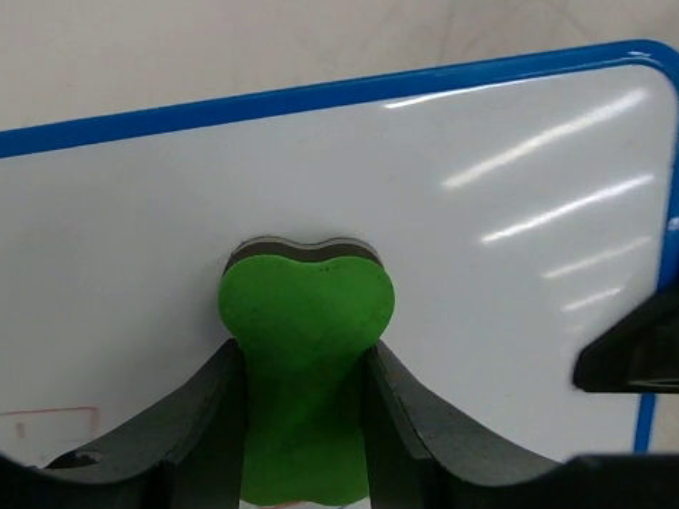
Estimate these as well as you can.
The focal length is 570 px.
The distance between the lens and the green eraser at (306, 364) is 13.2 cm.
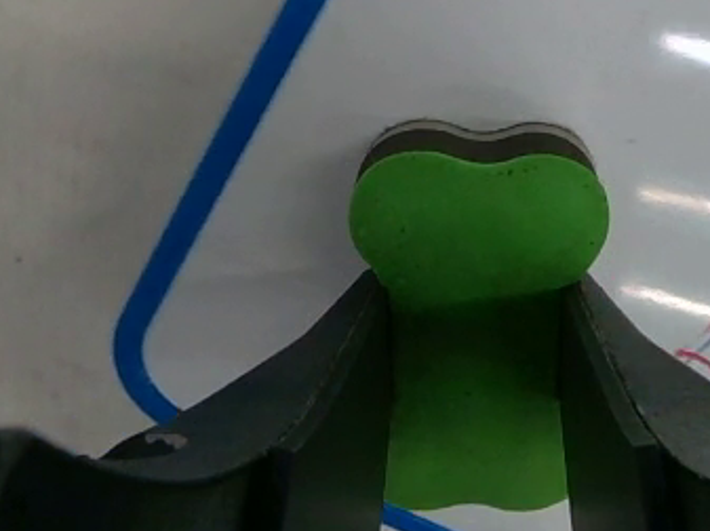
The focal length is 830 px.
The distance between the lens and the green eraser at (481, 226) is 12.6 cm.
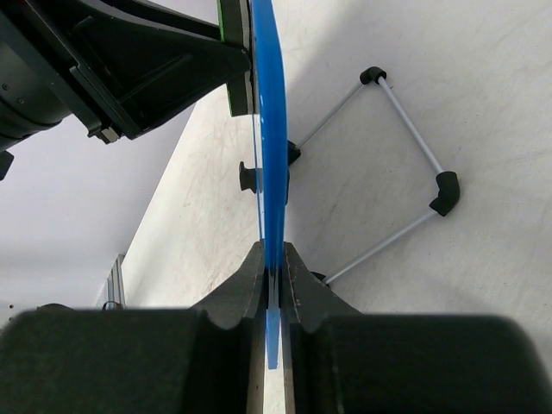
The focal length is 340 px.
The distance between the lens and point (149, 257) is 63.5 cm.
